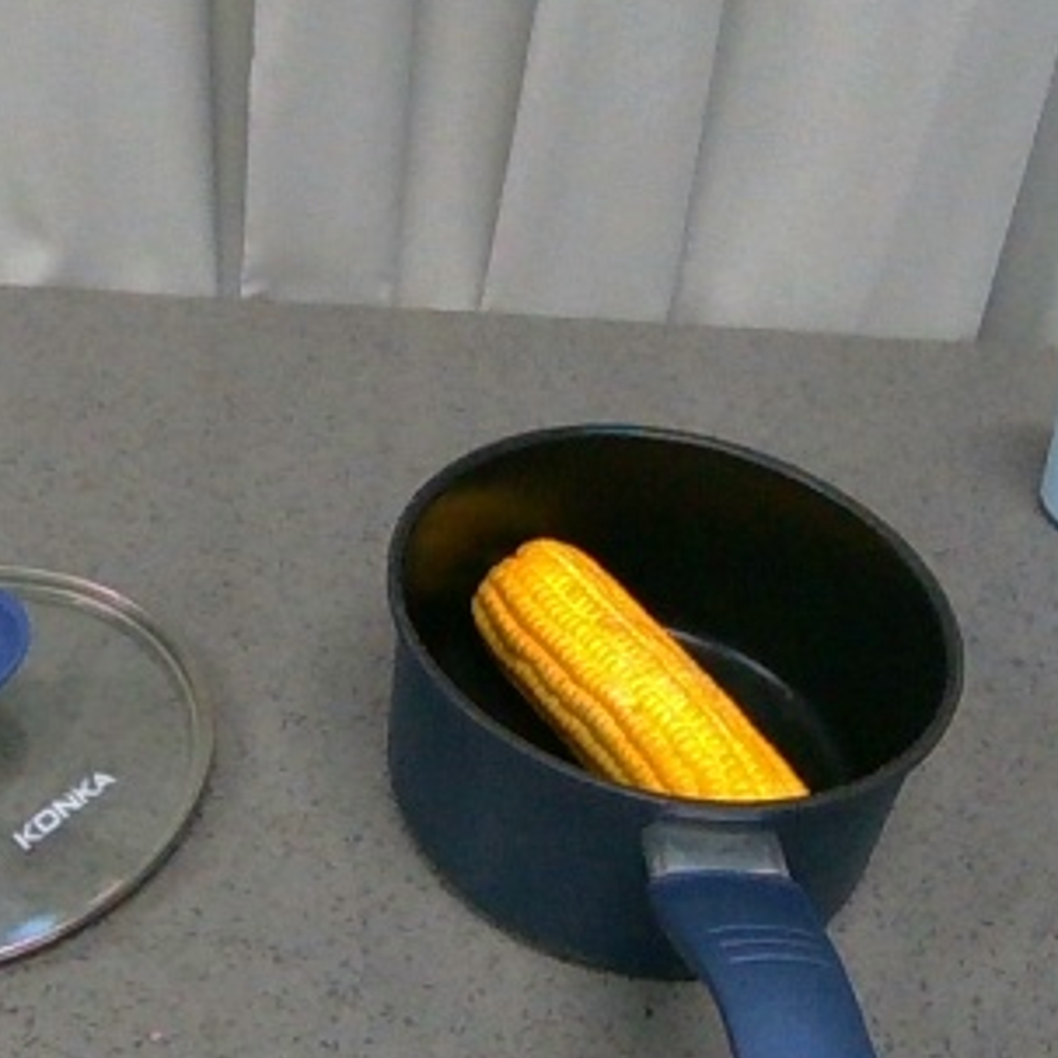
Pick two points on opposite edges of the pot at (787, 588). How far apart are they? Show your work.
Real span ≈ 13.2 cm
Edges: (417, 841), (874, 841)
Span in the image = 874 - 417 = 457 px
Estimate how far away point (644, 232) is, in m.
0.705
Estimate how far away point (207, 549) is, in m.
0.557
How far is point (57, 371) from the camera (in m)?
0.661
